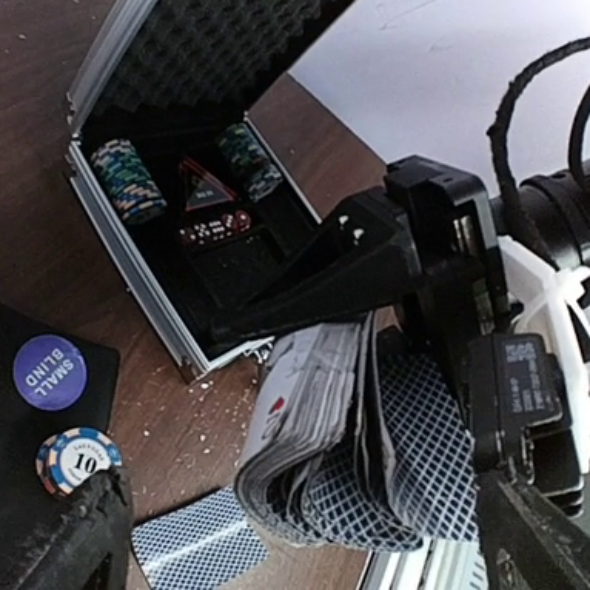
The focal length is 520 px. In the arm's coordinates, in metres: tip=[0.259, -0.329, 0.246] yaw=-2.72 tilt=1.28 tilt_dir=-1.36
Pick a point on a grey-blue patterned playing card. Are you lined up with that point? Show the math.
Grey-blue patterned playing card: at (202, 544)
Spot straight below the gripper: (76, 567)
Gap right in the image ~ 0.079 m
Gap up in the image ~ 0.032 m
Image right, in the arm's axes = (cos(yaw), sin(yaw)) = (cos(-2.72), sin(-2.72)) = (-0.912, -0.409)
Image up, in the arm's axes = (-sin(yaw), cos(yaw)) = (0.409, -0.912)
Move = gap right * image right + gap up * image up = 0.079 * (-0.912, -0.409) + 0.032 * (0.409, -0.912) = (-0.059, -0.061) m
New position = tip + move = (0.259, -0.329) + (-0.059, -0.061) = (0.200, -0.390) m
Distance to move = sqrt((-0.059)**2 + (-0.061)**2) = 0.085 m
Lined up (within 0.02 m)? 0.085 >= 0.02, so no
